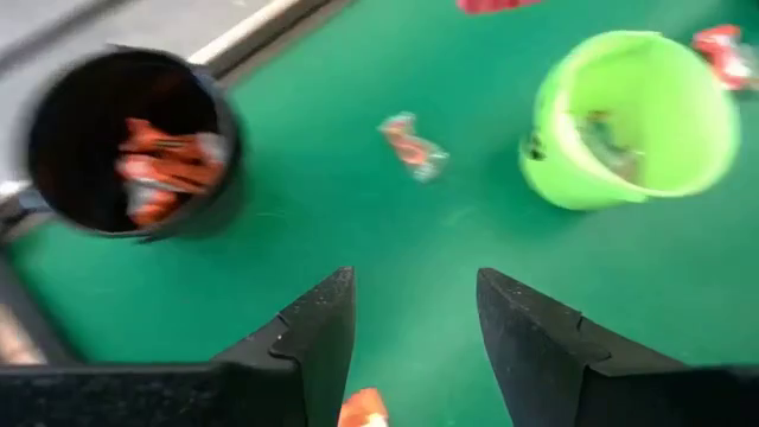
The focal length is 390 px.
shift to point the jaws at the black cup at pixel 131,141: left 9.6 inches; up 0.0 inches
the black cup at pixel 131,141 depth (from camera): 13.9 inches
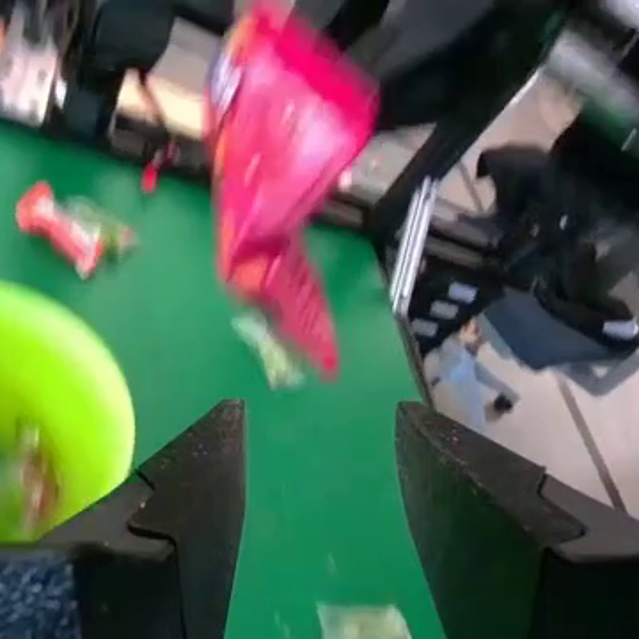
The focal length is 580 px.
shift to point the jaws at the packet at pixel 276,162: left 0.4 inches; up 1.8 inches
the packet at pixel 276,162 depth (from camera): 4.5 inches
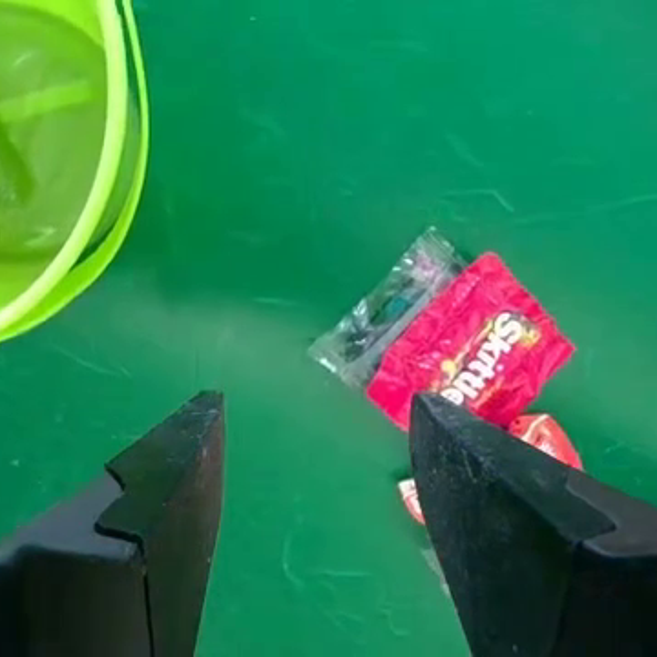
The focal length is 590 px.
the red candy at pixel 471,356 depth (from camera): 10.4 inches
